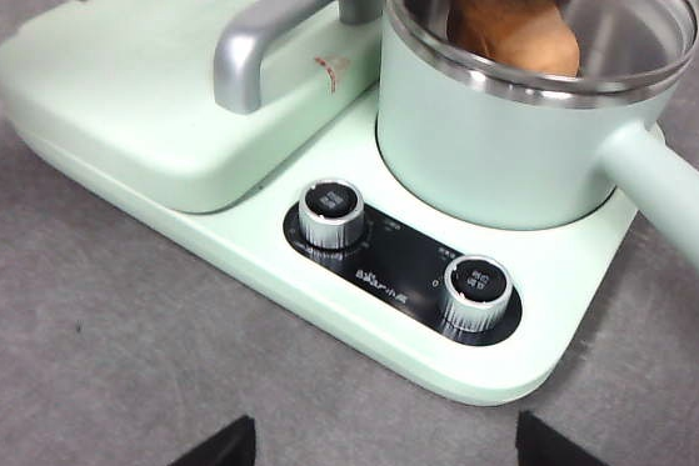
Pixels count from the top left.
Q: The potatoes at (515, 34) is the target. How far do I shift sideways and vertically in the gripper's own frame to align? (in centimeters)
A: It's 6.6 cm right and 9.3 cm up in the gripper's frame.
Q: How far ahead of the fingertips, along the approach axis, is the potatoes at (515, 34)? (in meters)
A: Still 0.211 m.
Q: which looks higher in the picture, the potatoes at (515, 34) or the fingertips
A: The potatoes at (515, 34) is higher in the picture.
